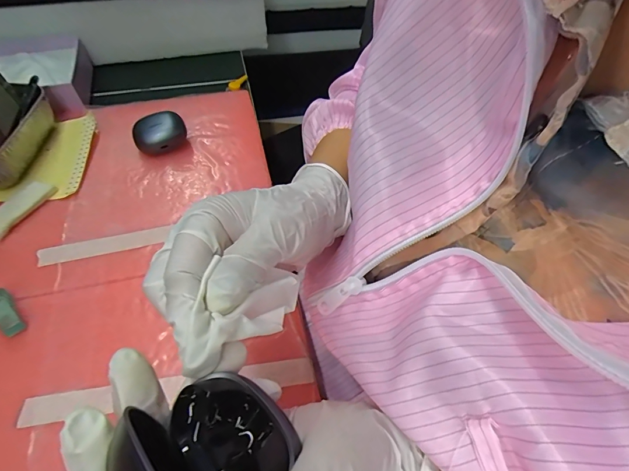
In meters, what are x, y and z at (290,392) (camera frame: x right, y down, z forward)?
(-0.019, 0.120, 0.276)

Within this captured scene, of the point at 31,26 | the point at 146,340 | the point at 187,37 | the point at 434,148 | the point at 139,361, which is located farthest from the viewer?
the point at 187,37

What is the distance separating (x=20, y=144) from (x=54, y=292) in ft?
0.561

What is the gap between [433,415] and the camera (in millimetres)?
146

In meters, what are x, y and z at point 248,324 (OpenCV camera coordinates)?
(-0.031, 0.042, 0.170)

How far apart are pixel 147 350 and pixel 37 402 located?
7.8 centimetres

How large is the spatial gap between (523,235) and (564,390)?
0.218 feet

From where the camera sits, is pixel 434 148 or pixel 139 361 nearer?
pixel 139 361

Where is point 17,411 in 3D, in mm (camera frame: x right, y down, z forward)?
(-211, 125, 257)

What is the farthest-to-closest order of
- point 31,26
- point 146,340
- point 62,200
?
point 31,26, point 62,200, point 146,340

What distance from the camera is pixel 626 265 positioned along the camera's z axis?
12.6 centimetres

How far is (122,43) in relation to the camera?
0.502 meters

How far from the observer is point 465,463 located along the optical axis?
5.40 inches

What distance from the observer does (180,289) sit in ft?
0.536

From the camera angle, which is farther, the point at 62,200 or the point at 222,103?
the point at 222,103

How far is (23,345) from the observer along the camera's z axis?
285 mm

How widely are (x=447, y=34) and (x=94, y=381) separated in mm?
331

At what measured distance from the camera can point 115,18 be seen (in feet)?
1.567

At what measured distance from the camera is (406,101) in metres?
0.203

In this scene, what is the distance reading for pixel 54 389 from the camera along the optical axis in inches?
10.50

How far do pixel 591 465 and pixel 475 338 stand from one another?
0.050 m

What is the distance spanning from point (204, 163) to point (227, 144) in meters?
0.040

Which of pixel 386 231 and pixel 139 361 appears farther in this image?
pixel 386 231
